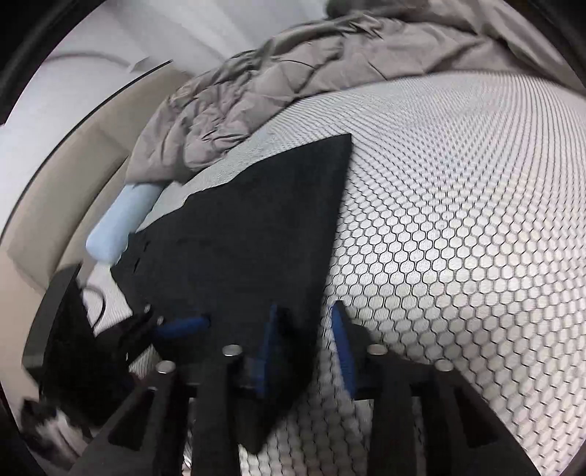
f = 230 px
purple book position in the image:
not in the image
the spot at pixel (462, 254) distance to camera (mm):
129
pale blue roll pixel:
(121, 223)
honeycomb cover position in the image:
(457, 219)
the pants @ (248, 227) / the spot at pixel (384, 199) distance (mm):
144
